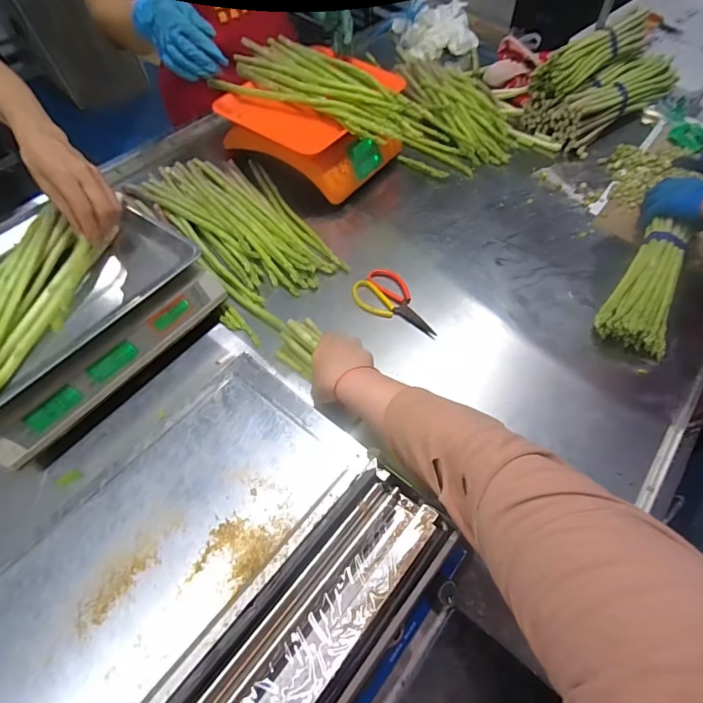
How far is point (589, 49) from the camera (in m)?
0.862
